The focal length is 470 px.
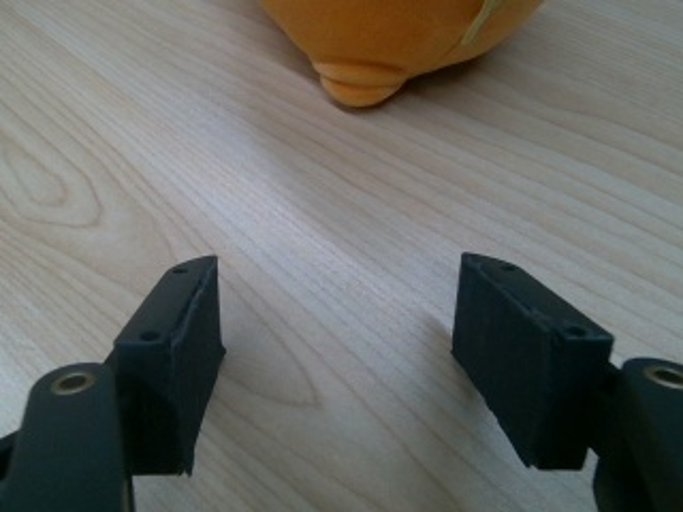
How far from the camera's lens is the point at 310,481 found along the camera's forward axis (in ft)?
0.31

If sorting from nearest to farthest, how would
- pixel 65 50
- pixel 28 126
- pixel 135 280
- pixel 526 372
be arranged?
pixel 526 372
pixel 135 280
pixel 28 126
pixel 65 50

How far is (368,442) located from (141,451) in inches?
1.99

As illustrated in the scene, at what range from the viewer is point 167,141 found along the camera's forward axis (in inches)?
5.55

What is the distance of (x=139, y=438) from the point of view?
0.211 feet

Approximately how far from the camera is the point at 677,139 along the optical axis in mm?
156

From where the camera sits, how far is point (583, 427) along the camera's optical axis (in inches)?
2.77

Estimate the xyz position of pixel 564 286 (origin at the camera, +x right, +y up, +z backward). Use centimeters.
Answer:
(5.7, -0.8, -12.4)

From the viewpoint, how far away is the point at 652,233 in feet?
0.44

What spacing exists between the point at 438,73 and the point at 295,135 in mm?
58

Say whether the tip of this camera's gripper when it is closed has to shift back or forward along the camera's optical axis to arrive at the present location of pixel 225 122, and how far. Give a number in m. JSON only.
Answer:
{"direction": "forward", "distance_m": 0.034}

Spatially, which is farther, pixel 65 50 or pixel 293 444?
pixel 65 50

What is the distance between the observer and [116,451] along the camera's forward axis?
4.9 centimetres

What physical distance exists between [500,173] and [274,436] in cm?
9.9

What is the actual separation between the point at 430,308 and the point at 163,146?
3.67 inches

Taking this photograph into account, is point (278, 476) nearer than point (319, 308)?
Yes

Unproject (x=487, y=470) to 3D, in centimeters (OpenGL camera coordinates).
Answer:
(3.0, -4.5, -9.9)

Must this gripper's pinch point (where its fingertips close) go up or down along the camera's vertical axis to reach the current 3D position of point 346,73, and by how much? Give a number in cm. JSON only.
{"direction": "up", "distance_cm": 6.2}

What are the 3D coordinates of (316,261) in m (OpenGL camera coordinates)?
(-0.007, -0.001, -0.123)

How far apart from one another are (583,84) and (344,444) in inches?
5.77

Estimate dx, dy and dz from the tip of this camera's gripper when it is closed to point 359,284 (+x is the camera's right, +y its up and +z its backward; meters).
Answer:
(0.006, -0.001, -0.007)

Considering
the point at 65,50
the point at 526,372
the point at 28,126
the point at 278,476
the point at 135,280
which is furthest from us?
the point at 65,50

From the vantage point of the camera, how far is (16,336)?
0.10 meters

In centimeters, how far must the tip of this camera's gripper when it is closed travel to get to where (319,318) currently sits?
1.0

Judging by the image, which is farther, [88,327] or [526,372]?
[88,327]

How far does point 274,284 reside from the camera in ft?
0.39

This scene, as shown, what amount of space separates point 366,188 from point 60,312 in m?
0.09
